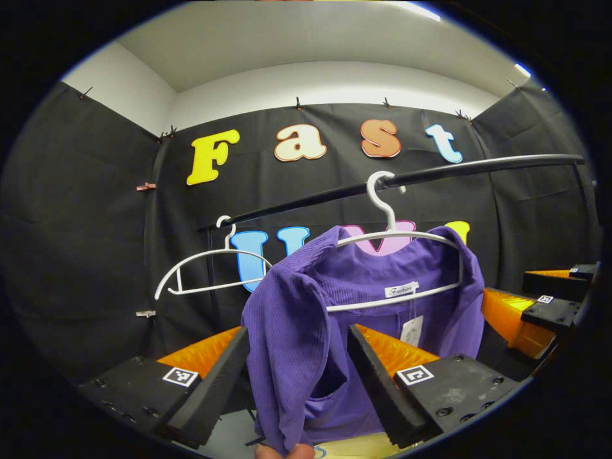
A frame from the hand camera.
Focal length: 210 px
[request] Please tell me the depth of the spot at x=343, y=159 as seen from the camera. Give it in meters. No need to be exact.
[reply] 0.85 meters
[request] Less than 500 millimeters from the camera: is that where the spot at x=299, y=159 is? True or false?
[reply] false
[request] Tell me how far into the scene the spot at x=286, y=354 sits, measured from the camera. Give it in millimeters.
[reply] 175 millimeters
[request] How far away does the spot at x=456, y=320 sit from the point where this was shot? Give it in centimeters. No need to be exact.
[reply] 22 centimeters
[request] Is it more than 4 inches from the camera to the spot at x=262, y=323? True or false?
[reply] true
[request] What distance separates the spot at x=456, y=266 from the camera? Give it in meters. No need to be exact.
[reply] 0.25 meters
